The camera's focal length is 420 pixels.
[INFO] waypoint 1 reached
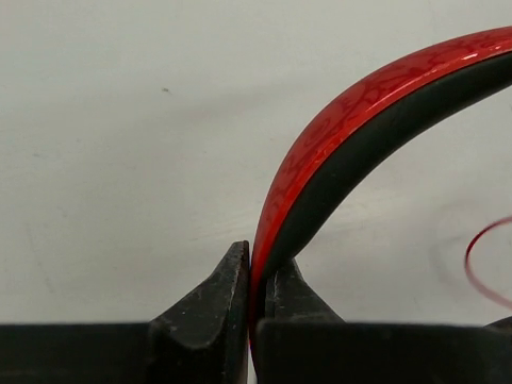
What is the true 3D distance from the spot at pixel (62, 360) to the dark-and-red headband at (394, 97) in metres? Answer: 0.090
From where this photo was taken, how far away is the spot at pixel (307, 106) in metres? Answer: 0.388
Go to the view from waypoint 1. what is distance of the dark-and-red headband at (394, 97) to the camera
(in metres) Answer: 0.100
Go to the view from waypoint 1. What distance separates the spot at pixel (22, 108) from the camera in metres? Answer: 0.379
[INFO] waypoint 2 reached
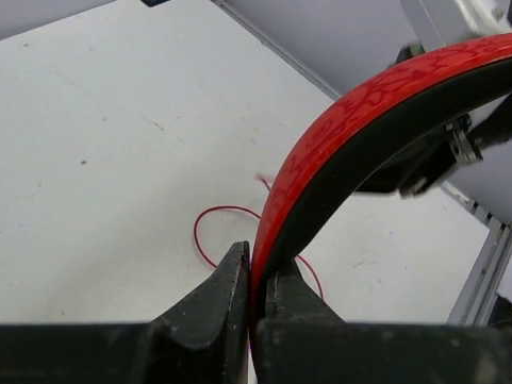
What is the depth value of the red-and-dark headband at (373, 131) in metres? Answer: 0.100
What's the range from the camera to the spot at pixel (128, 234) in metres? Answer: 0.486
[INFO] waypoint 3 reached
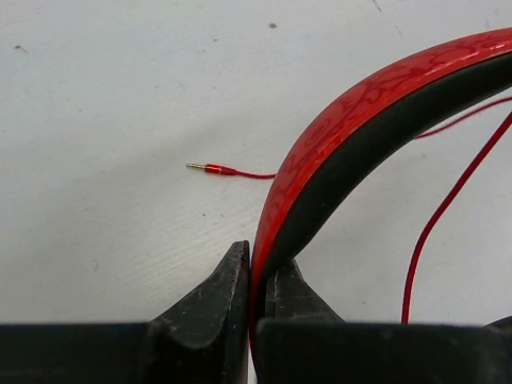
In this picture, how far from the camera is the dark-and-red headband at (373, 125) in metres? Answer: 0.100
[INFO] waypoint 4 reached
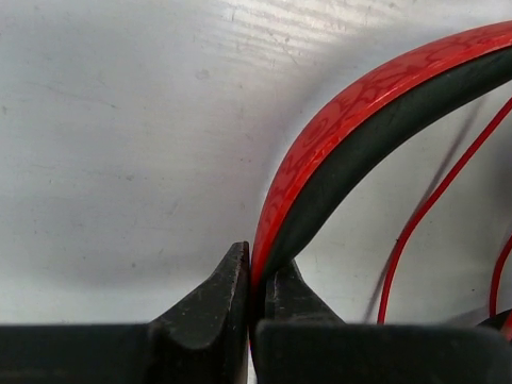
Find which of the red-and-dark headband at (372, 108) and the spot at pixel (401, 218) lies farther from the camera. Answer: spot at pixel (401, 218)
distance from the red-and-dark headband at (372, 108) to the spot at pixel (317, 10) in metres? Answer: 0.059
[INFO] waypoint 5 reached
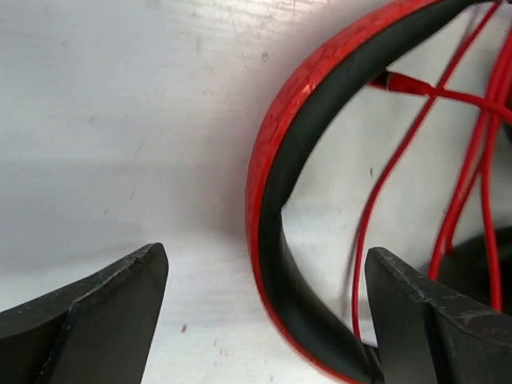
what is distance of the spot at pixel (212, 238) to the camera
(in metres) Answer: 0.175
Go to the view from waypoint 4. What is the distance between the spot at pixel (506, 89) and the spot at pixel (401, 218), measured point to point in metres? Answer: 0.065
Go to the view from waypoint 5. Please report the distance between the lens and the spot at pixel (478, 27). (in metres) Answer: 0.165
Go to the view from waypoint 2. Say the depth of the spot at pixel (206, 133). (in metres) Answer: 0.598
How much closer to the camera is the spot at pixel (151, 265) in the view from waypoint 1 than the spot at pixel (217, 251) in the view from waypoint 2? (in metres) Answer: 0.150
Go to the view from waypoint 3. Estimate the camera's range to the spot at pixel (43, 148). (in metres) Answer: 0.316
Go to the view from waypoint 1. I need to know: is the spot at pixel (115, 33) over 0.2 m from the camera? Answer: yes
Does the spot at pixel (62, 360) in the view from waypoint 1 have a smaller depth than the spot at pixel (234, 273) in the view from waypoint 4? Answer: yes
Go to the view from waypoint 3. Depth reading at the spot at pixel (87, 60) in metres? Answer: 0.340
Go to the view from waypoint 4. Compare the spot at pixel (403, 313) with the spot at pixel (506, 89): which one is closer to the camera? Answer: spot at pixel (506, 89)
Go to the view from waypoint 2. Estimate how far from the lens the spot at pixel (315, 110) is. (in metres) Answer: 0.689
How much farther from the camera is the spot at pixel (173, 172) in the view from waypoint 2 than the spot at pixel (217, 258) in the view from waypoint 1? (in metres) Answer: 0.188
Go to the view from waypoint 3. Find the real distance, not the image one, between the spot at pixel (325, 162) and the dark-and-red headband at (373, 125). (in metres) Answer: 0.015
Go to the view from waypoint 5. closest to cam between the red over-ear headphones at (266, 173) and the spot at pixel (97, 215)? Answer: red over-ear headphones at (266, 173)
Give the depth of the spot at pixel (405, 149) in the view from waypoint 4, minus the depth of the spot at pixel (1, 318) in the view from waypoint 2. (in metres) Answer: -0.243
